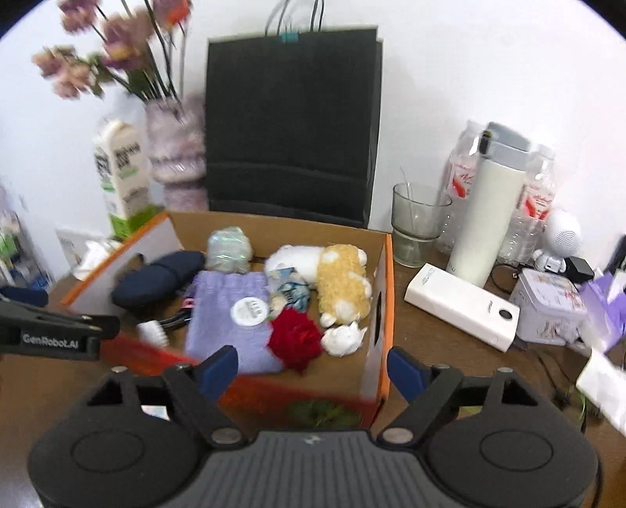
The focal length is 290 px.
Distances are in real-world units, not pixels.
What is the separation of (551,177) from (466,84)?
0.646 ft

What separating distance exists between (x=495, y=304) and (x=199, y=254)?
390mm

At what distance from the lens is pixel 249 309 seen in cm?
31.6

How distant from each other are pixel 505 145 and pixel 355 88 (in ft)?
0.604

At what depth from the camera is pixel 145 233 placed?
1.159 feet

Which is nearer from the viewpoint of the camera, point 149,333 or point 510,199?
point 149,333

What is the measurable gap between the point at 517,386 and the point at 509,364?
266mm

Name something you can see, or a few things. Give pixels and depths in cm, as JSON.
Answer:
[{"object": "crumpled white paper ball", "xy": [343, 339], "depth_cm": 27.9}, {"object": "red fabric rose", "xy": [295, 337], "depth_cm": 25.8}]

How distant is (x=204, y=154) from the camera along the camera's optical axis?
42.2cm

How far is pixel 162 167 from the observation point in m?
0.410

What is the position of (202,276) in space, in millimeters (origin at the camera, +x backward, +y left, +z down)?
(-332, 134, -7)

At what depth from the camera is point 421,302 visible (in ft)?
1.105

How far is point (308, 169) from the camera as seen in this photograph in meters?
0.371

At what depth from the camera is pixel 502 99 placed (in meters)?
0.310

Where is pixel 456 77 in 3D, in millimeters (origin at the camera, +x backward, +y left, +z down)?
(-317, -213, -308)

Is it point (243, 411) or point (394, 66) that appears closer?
point (243, 411)

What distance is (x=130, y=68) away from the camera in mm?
261

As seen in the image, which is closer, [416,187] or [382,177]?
[416,187]
